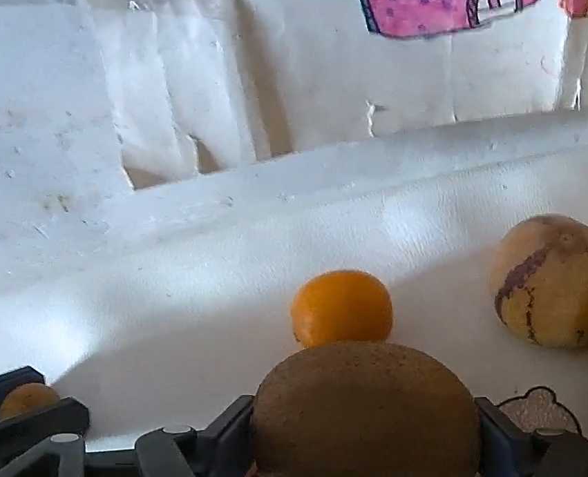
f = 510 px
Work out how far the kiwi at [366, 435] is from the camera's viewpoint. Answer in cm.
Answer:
10.7 cm or so.
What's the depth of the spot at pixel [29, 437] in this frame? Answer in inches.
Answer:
The spot at pixel [29, 437] sits about 6.1 in away.
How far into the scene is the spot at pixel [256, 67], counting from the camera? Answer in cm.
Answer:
The camera is 18.7 cm from the spot at pixel [256, 67].
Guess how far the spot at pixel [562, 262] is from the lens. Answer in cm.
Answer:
Close to 14.9 cm.
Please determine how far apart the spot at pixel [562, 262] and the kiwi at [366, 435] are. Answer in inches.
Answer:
Best guess: 3.5 in.
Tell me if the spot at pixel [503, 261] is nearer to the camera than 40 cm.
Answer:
yep
